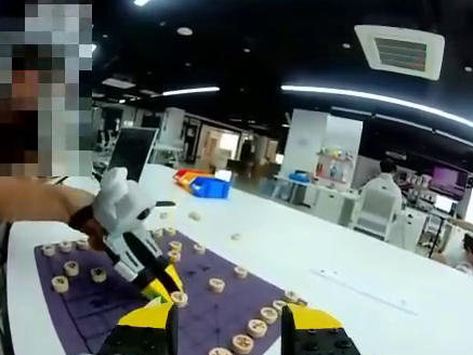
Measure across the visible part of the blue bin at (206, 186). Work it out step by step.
Real size: about 17.7 cm
Edge pixels: (190, 186), (228, 188)
Size in the image = sqrt((228 - 190)^2 + (188 - 186)^2) = 38 px
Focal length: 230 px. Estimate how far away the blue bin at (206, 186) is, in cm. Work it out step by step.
Distance from the camera = focal length * real size / size in the image = 230 * 17.7 / 38 = 107.1 cm
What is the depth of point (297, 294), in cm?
37.7
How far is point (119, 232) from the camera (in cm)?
28.3
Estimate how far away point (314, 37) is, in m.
2.08
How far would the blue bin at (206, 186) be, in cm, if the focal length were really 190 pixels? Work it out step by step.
Distance from the camera = focal length * real size / size in the image = 190 * 17.7 / 38 = 88.5 cm
